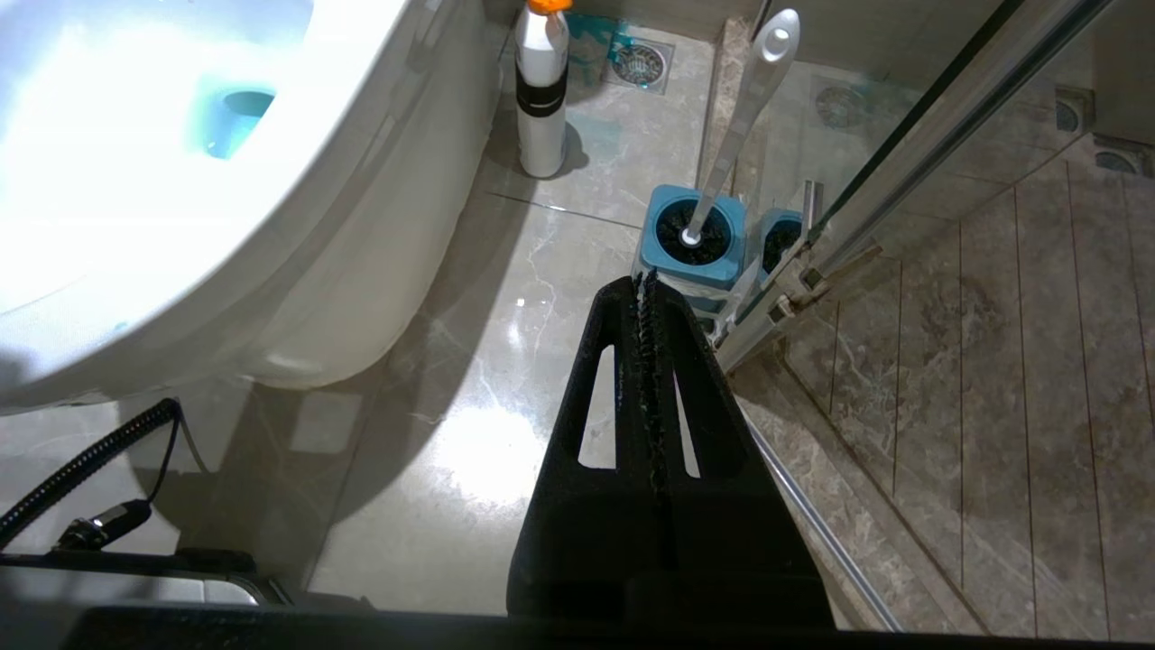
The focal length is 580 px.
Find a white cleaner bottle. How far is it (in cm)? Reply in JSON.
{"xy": [541, 89], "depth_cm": 65.3}
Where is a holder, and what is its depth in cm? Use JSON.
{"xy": [695, 238], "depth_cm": 59.9}
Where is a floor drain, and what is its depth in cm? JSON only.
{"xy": [639, 61], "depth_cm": 90.2}
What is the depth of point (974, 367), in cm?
73.3
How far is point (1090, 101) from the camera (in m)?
0.86
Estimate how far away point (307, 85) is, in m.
0.35
